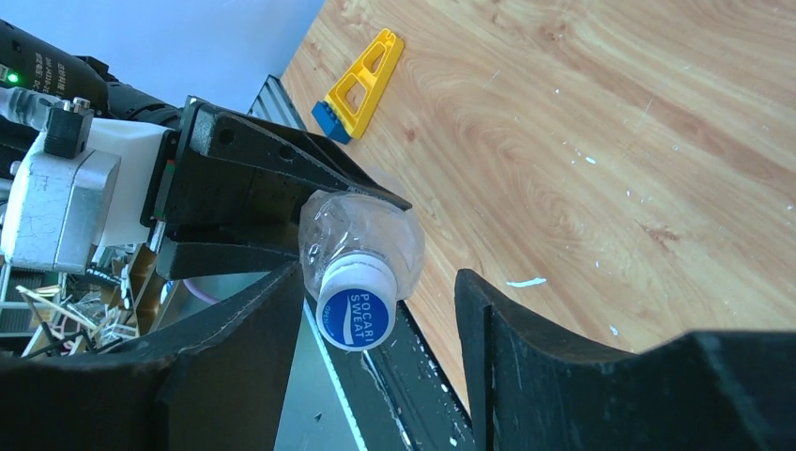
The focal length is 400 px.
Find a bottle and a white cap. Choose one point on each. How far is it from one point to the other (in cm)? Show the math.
Bottle: at (360, 237), depth: about 19.3 cm
White cap: at (358, 300), depth: about 16.3 cm
Offset across the image: about 2.4 cm
Depth offset = 19.3 - 16.3 = 3.0 cm
Distance = sqrt(offset across the image^2 + depth offset^2) = sqrt(2.4^2 + 3.0^2) = 3.8 cm
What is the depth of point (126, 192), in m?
0.181
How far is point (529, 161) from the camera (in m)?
0.340
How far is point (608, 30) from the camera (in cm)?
31.4
